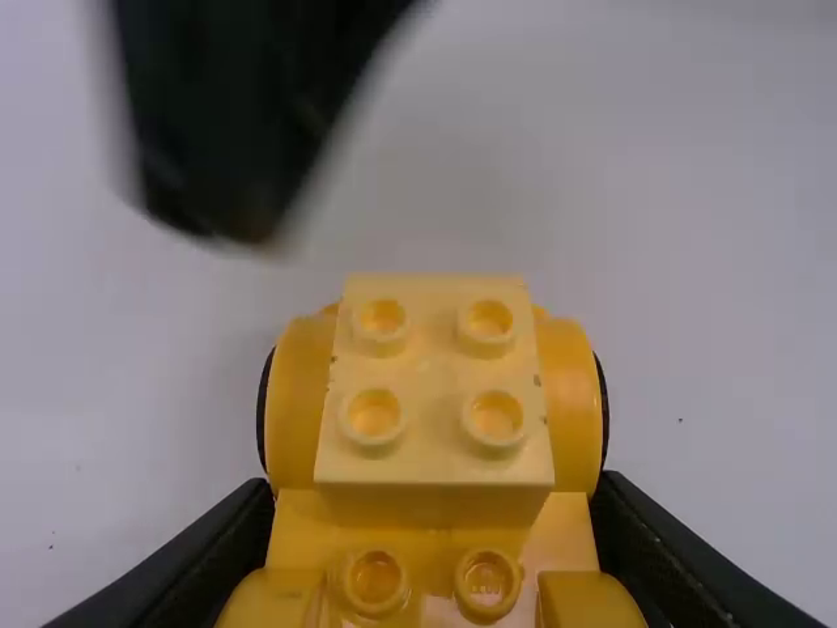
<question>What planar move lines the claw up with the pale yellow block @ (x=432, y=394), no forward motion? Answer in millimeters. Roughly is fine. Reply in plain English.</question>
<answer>Move 0 mm left and 33 mm up.</answer>
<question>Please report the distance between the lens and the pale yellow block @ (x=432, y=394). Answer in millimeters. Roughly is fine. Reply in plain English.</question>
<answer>About 69 mm from the camera.</answer>
